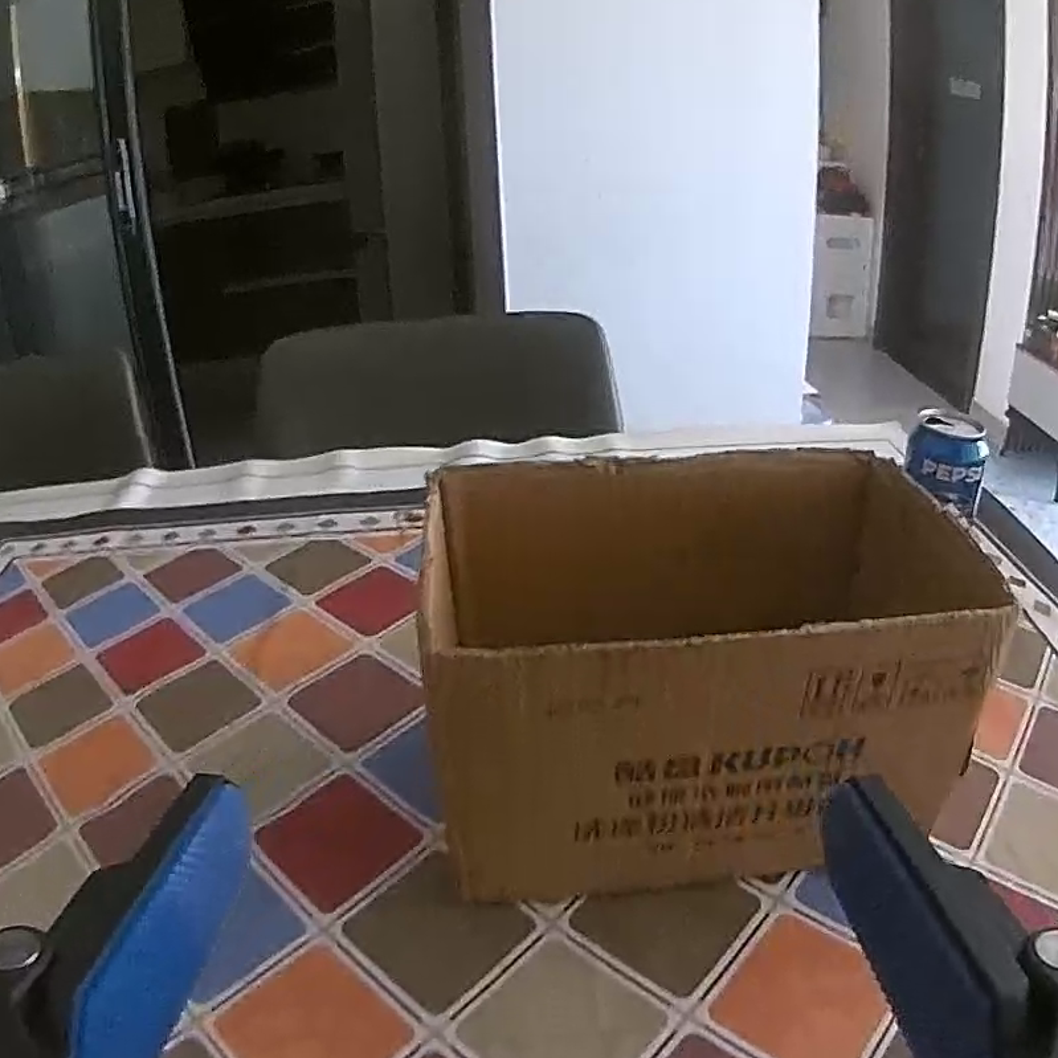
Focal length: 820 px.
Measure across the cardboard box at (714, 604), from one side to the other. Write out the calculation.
Physical span ~ 20.4 cm
Edges: (702, 452), (737, 879)
Span in the image = sqrt((737 - 702)**2 + (879 - 452)**2) = 428 px
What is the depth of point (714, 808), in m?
0.32
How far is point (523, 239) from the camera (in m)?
1.39
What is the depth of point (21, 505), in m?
0.74
